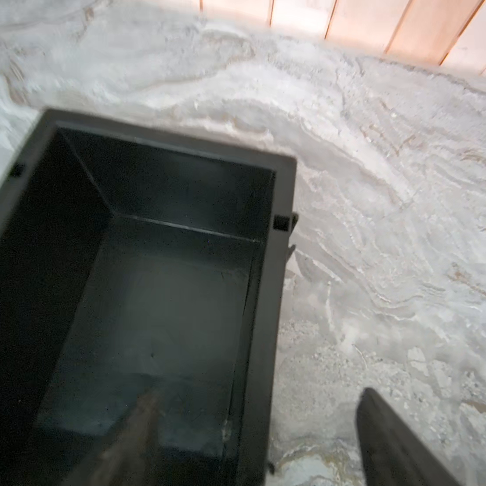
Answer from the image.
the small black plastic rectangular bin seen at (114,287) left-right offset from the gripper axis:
left by 9 centimeters
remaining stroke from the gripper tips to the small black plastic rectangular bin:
9 centimeters
